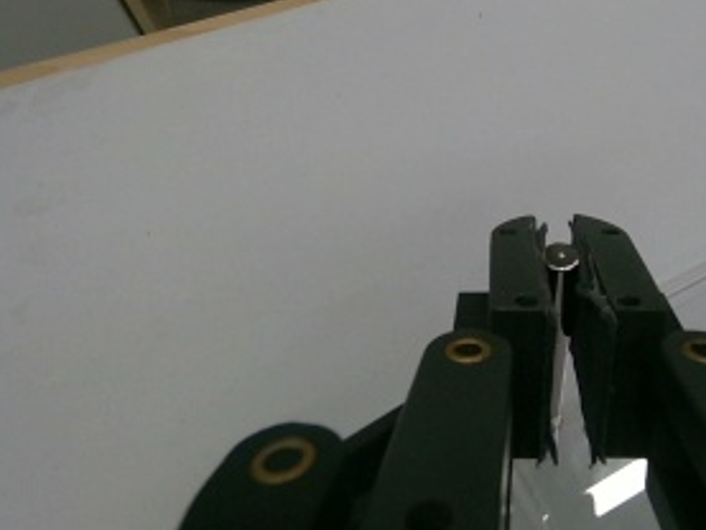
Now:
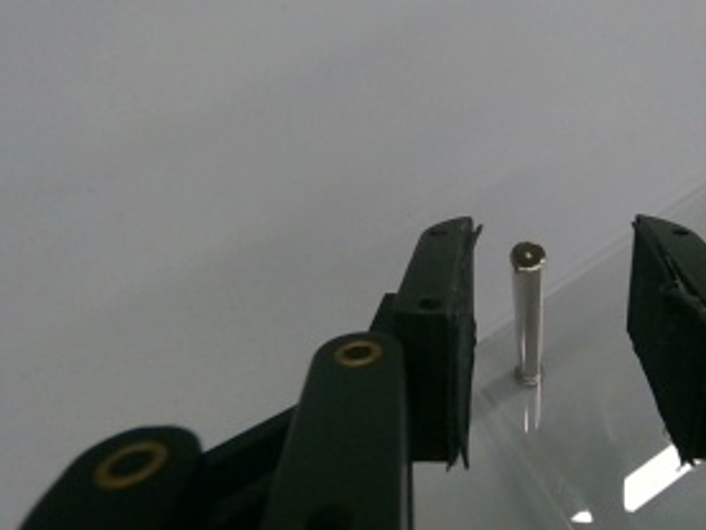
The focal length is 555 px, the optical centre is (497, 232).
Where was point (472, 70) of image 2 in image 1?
[504, 144]
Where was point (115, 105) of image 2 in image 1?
[195, 174]
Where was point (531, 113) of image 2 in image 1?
[556, 177]
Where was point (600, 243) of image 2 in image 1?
hidden
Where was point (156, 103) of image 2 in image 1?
[228, 172]
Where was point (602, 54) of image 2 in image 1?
[625, 131]
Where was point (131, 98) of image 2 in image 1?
[209, 168]
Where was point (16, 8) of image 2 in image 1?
[137, 108]
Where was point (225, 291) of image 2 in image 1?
[257, 323]
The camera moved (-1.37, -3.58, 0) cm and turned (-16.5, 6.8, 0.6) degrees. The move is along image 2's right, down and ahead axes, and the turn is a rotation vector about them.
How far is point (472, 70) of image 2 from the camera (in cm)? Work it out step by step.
Match in image 1: (504, 144)
Lens distortion: small
Without the rotation = (504, 144) rotated by (16.5, -6.8, -0.6) degrees = (433, -34)
Disparity in y = -34 - 70 = -104 px
Pixels from centre = -34 - 232 = -266 px
Depth = (focal length × move down - pixels from centre × move ahead) / disparity = (555 × (-3.58) - (-266) × 0) / (-104) = (-1986.9 - 0) / (-104) = -1986.9 / (-104) = 19.1 cm
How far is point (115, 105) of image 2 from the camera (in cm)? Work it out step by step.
Match in image 1: (195, 174)
Lens distortion: small
Without the rotation = (195, 174) rotated by (16.5, -6.8, -0.6) degrees = (72, -6)
Disparity in y = -6 - 105 = -111 px
Pixels from centre = -6 - 232 = -238 px
Depth = (focal length × move down - pixels from centre × move ahead) / disparity = (555 × (-3.58) - (-238) × 0) / (-111) = (-1986.9 - 0) / (-111) = -1986.9 / (-111) = 17.9 cm
